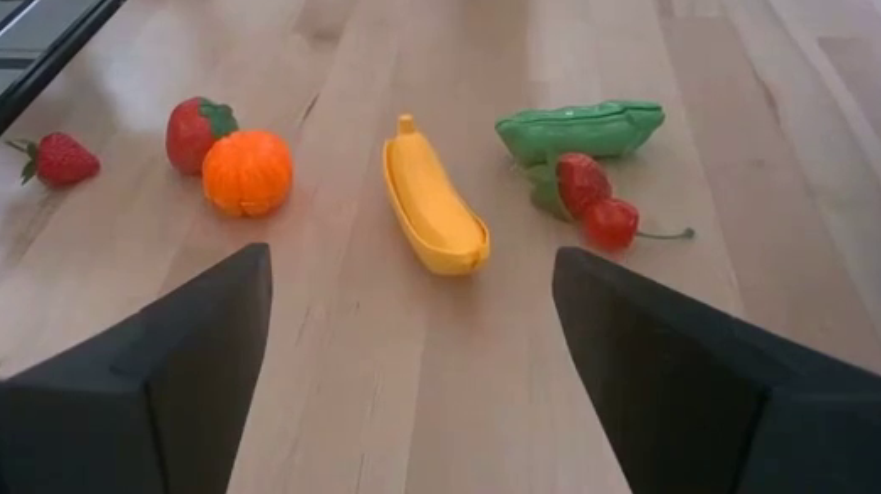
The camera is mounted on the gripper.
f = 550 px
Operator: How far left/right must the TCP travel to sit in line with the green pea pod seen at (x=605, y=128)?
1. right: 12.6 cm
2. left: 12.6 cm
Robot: 1
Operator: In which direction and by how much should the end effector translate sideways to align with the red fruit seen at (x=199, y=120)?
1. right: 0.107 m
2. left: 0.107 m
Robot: 2
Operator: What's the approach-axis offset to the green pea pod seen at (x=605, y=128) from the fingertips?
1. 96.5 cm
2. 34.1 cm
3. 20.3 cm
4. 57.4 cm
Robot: 3
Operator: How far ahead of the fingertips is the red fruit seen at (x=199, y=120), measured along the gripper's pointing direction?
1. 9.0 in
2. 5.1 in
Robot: 1
